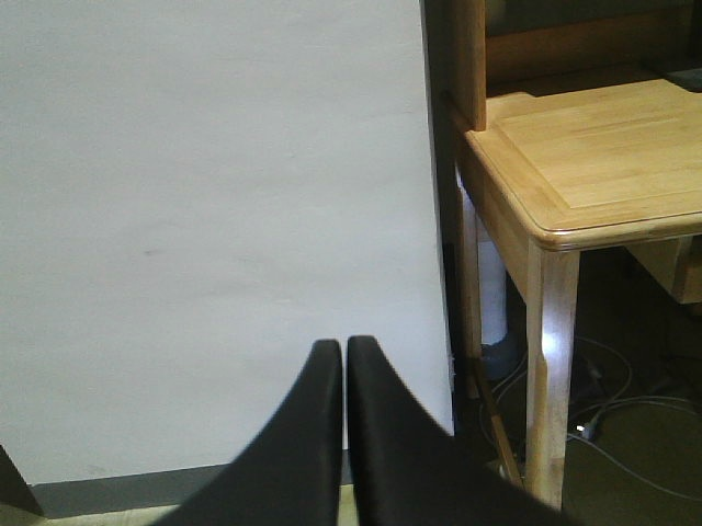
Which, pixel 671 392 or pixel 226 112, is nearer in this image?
pixel 226 112

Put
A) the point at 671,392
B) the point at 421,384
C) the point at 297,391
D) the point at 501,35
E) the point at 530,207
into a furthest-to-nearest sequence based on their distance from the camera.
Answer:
the point at 671,392
the point at 421,384
the point at 501,35
the point at 530,207
the point at 297,391

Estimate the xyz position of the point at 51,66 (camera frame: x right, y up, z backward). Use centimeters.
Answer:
(-37.7, 22.7, -71.5)

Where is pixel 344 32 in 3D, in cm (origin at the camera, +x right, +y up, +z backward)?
(0.7, 26.8, -70.3)

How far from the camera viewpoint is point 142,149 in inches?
30.58

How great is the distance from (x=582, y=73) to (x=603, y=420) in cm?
76.4

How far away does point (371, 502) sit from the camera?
0.217 ft

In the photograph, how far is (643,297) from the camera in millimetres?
1518

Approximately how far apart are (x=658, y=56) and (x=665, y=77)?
116 millimetres

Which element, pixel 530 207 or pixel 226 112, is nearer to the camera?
pixel 530 207

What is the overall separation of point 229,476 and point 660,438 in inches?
53.08

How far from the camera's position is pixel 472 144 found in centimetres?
76.0

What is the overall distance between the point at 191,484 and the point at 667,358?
44.87 inches

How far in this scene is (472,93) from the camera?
758 millimetres

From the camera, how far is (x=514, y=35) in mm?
922

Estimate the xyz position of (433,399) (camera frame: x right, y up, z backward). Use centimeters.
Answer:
(18.0, -30.5, -104.1)

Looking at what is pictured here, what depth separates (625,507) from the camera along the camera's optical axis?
3.428 feet

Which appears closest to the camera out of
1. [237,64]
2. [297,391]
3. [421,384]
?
[297,391]

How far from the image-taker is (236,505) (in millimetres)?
61

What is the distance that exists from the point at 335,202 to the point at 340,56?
8.40 inches

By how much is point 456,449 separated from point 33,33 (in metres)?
0.793

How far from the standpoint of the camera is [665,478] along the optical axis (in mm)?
1082
